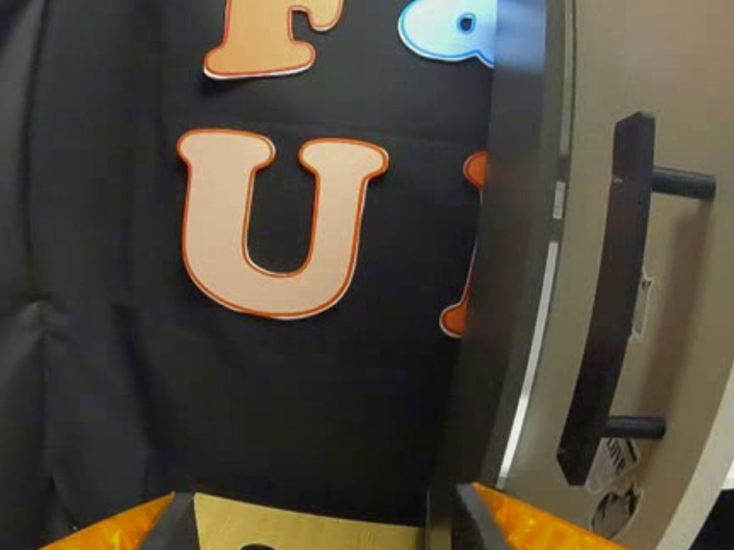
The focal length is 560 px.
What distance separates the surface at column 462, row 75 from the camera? Approx. 74.5 cm.
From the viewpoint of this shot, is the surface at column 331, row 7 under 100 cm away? Yes.
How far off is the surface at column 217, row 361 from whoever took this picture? Approx. 82.6 cm.
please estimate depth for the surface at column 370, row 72 Approx. 74.9 cm.
